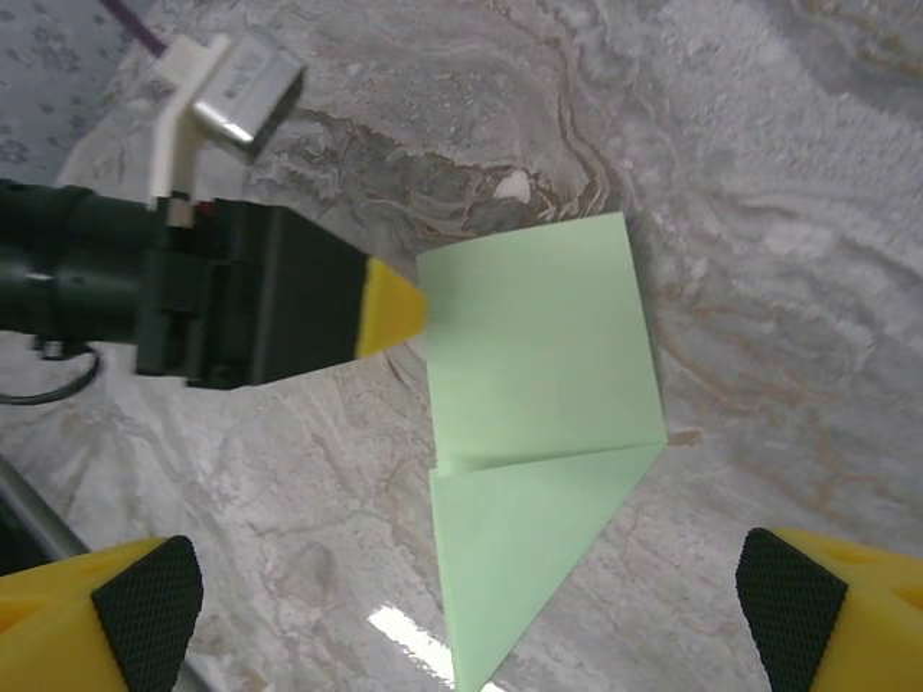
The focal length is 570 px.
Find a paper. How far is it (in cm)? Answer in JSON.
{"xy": [550, 431], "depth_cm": 23.3}
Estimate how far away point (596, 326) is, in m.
0.237
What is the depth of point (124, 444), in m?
0.379
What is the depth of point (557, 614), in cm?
21.7
